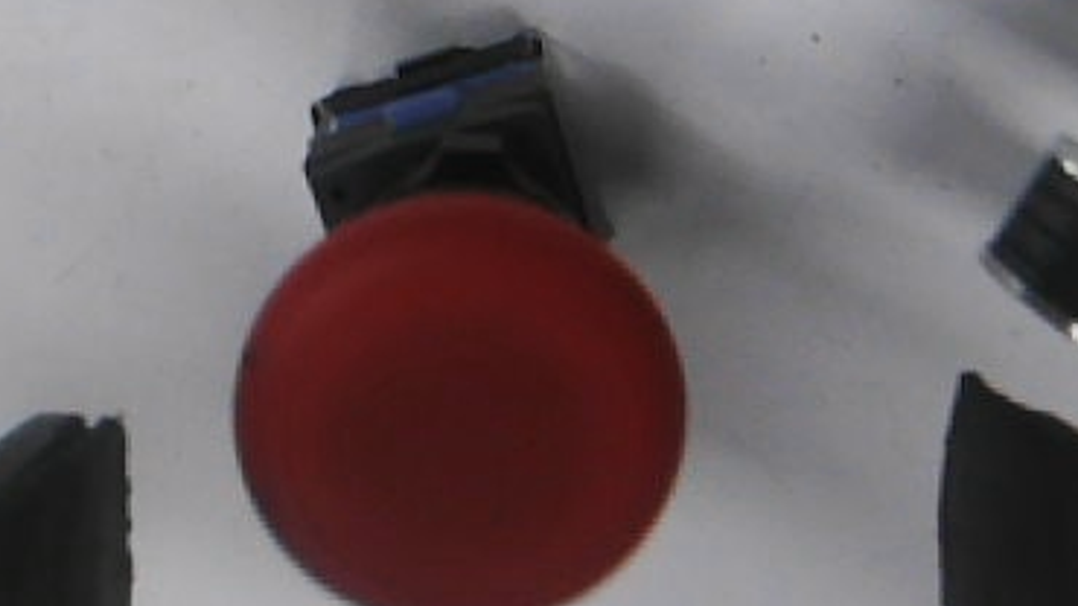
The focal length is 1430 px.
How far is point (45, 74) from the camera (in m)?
0.188
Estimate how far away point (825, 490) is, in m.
0.206
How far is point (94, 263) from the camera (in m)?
0.195
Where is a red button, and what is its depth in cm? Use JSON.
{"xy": [461, 386], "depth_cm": 11.9}
